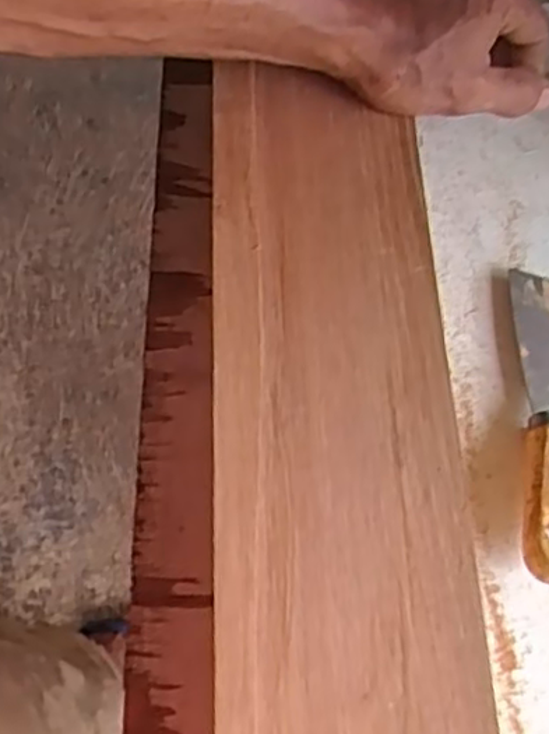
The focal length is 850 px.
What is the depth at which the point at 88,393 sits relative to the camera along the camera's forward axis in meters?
1.34

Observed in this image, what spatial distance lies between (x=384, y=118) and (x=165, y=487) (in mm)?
218

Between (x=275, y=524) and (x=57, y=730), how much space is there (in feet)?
1.19

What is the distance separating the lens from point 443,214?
488mm

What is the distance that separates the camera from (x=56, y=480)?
1.28 metres

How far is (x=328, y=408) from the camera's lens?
36.5 cm

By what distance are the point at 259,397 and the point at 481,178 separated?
0.23 m

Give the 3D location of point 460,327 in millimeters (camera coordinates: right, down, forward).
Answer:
(98, -21, 450)

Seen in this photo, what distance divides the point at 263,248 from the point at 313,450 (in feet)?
0.34

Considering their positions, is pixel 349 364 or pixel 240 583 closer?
pixel 240 583

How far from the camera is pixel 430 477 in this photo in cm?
35.6

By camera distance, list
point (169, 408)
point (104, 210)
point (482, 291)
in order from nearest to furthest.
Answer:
point (169, 408) < point (482, 291) < point (104, 210)

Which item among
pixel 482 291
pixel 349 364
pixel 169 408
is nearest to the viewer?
pixel 349 364

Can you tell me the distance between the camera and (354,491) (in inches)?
13.74

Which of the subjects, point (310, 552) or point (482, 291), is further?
point (482, 291)

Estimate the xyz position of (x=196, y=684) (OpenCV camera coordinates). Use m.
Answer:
(-0.034, 0.136, 0.367)

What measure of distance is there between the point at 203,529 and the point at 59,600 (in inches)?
35.56

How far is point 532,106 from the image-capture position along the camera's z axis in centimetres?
45.6

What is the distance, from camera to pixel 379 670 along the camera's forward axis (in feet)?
1.06

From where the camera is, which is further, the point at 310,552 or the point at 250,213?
the point at 250,213

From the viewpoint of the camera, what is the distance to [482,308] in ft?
1.50

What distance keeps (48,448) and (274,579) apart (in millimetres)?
1029

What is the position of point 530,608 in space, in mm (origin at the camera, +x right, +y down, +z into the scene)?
(116, 110, 391)
